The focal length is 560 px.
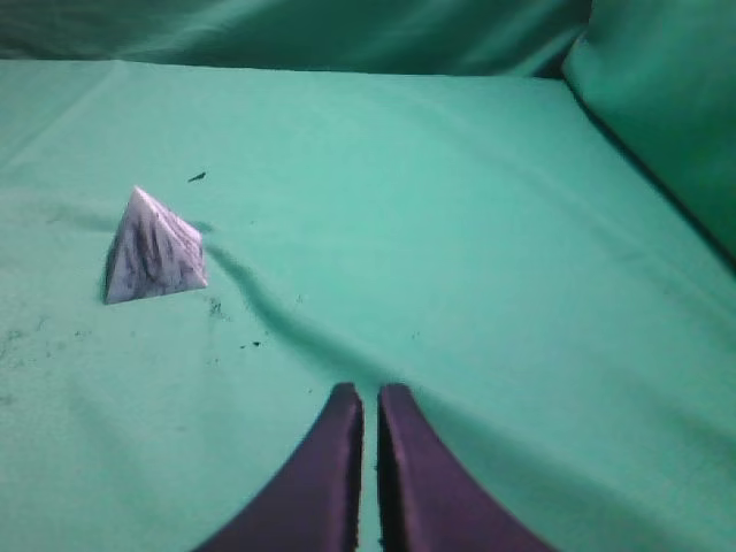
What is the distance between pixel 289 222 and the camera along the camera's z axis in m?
0.41

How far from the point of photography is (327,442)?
0.09 meters

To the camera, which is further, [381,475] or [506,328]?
[506,328]

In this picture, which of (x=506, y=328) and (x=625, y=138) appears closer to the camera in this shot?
(x=506, y=328)

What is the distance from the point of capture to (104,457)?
0.26 m

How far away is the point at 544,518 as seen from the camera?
0.24m

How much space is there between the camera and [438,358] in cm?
30.9

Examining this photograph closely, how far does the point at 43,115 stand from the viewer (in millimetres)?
548

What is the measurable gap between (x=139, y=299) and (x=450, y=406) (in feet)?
0.64

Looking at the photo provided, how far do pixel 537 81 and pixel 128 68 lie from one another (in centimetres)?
46.9

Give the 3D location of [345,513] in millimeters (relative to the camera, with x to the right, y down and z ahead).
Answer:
(-3, 33, 72)

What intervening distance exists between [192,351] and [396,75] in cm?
45.1

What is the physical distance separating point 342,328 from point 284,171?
7.51 inches

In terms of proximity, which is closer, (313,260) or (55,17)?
(313,260)

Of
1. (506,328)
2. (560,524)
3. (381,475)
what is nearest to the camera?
(381,475)

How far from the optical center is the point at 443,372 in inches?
11.85

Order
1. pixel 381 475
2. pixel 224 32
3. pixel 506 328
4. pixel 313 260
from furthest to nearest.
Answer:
1. pixel 224 32
2. pixel 313 260
3. pixel 506 328
4. pixel 381 475

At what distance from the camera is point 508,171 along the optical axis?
47.2 centimetres

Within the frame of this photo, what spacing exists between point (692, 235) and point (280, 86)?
431 millimetres

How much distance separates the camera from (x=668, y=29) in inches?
17.54

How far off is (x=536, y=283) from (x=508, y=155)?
0.560ft

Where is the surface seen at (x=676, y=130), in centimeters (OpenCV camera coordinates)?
(23.1, -9.4, 42.9)

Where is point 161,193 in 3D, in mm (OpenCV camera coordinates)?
(-162, -48, 439)
